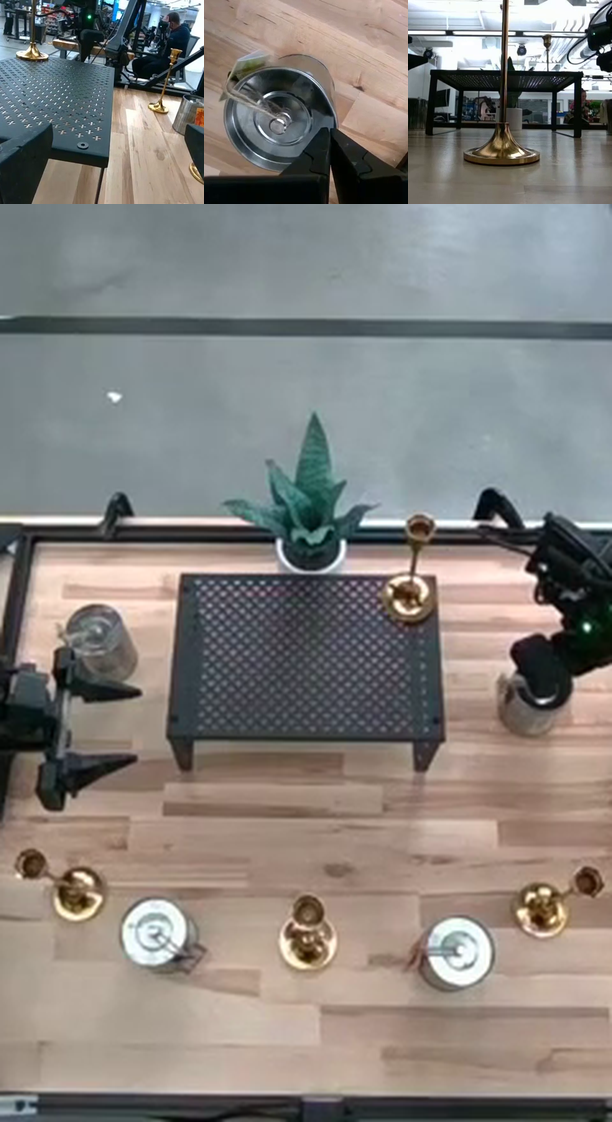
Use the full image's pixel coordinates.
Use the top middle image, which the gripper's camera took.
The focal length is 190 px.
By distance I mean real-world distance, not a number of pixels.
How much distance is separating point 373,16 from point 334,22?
38 millimetres

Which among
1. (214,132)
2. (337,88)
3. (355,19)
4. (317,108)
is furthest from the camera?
(214,132)

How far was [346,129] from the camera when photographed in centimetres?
21.7

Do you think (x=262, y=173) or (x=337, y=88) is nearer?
(x=337, y=88)

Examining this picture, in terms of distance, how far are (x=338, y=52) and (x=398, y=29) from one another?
0.061 meters

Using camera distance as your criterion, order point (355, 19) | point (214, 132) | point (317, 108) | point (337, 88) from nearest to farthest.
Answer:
point (317, 108) → point (355, 19) → point (337, 88) → point (214, 132)

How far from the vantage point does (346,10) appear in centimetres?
17.5

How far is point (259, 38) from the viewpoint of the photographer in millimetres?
193

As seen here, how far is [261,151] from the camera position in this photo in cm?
13.2

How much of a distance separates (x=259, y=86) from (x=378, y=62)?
129 millimetres

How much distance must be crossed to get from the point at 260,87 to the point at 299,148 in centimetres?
4.8

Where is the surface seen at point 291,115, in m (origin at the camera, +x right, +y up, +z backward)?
(-0.009, -0.009, -0.119)

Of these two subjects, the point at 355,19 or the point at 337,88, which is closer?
the point at 355,19

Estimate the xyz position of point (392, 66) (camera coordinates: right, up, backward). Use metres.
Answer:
(0.089, 0.036, -0.188)

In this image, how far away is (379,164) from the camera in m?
0.063

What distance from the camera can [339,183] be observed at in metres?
0.081

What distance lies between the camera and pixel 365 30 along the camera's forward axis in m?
0.179

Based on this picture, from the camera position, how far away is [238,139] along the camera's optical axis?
0.127 m

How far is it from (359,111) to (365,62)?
55mm

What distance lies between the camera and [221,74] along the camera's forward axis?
0.211 meters

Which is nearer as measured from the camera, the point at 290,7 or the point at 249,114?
the point at 249,114

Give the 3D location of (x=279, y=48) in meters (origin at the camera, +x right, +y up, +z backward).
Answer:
(-0.027, 0.056, -0.194)

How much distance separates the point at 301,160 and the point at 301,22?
0.153 meters
